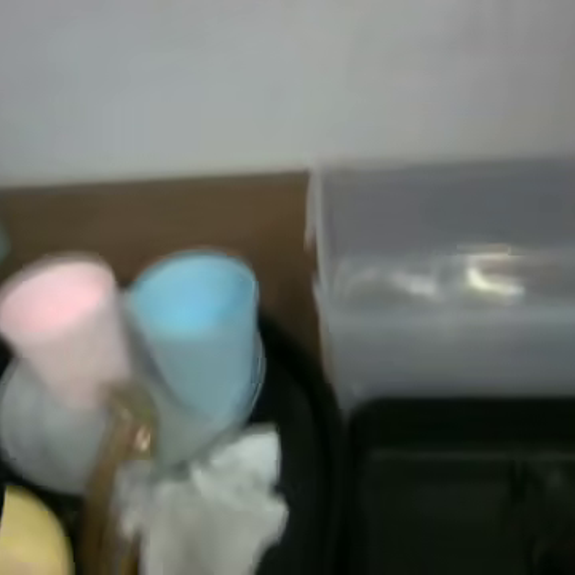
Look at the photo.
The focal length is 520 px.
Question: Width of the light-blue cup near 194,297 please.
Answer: 70 millimeters

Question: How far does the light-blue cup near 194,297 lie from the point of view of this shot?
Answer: 356 millimeters

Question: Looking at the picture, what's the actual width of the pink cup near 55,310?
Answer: 70 millimeters

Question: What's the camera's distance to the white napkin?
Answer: 256 millimeters

